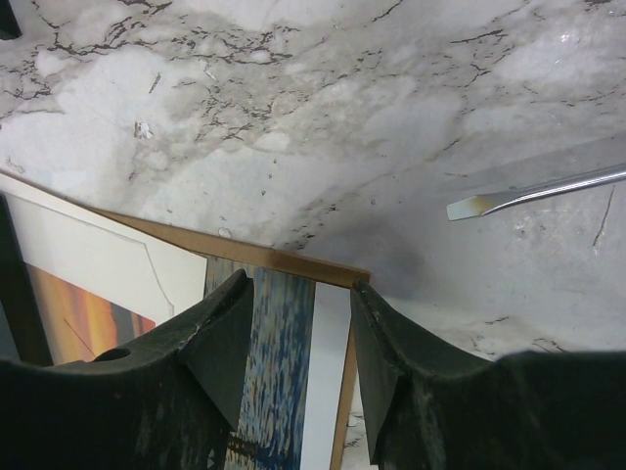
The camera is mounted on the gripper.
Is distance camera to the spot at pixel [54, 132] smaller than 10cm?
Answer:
No
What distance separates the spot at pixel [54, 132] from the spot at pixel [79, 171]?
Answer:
2.0cm
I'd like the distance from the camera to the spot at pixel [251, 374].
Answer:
19.1cm
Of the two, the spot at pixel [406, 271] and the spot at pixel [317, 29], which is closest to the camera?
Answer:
The spot at pixel [317, 29]
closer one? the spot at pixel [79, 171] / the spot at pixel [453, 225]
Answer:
The spot at pixel [453, 225]
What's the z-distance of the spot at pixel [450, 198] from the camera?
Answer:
12.9cm
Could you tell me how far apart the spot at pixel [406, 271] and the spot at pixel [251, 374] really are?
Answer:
9.8cm
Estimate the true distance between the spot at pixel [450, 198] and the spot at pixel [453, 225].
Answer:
1.0cm
